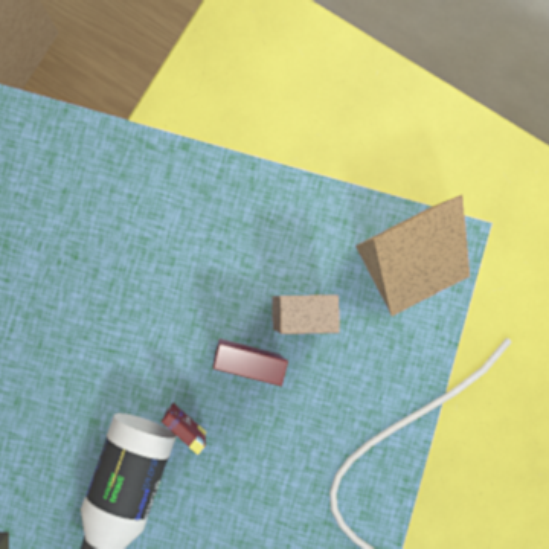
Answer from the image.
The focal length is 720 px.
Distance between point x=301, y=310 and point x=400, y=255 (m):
0.084 meters
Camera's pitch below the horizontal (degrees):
85 degrees
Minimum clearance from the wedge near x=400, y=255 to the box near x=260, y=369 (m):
0.087 meters
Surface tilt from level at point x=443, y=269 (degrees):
47 degrees
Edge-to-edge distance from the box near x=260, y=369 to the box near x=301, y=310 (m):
0.016 meters
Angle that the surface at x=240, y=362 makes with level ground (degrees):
0 degrees
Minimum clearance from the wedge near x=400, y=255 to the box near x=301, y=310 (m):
0.038 meters
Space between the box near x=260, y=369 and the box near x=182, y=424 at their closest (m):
0.043 meters
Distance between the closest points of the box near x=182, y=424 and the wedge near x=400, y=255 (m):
0.163 meters
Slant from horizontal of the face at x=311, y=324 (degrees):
1 degree
